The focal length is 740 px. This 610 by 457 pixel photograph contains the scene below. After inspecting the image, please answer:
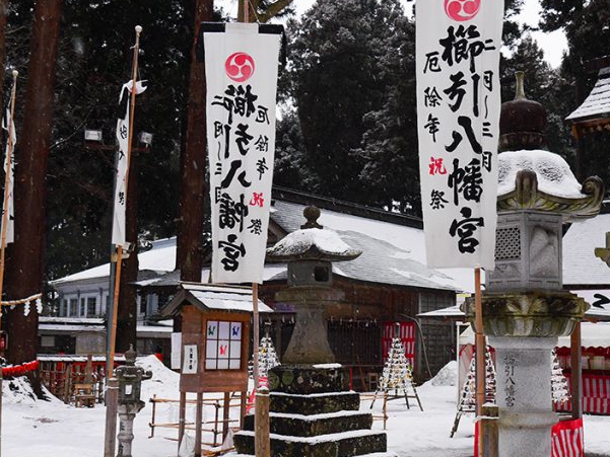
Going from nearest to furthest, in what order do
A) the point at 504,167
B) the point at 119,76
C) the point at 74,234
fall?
the point at 504,167, the point at 119,76, the point at 74,234

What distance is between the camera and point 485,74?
22.0 ft

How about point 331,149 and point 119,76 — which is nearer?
point 119,76

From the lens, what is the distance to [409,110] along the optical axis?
3664cm

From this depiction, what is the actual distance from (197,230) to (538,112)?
14.0 m

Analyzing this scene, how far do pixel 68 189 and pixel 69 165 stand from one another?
1.13 m

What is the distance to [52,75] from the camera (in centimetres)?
1908

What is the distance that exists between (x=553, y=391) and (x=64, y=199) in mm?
18662

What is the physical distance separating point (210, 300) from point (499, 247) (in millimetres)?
5000

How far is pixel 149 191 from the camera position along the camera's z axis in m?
28.1

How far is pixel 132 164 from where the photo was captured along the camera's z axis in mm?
25472

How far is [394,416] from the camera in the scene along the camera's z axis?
691 inches

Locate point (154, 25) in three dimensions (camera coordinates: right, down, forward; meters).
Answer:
(-5.19, -7.06, 26.45)

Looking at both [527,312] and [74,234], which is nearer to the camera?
[527,312]

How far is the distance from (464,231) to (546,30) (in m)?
29.5

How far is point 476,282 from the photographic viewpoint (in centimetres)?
651

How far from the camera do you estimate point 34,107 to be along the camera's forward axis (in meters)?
18.9

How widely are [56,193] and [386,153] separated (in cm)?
1745

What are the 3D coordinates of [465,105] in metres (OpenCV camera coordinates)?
(1.48, -1.13, 6.72)

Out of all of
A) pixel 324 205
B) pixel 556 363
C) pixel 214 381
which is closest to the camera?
pixel 214 381

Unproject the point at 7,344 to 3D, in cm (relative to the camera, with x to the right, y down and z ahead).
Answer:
(-759, 298, 1948)

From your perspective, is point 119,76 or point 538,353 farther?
point 119,76

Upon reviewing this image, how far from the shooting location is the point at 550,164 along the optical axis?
7.95m
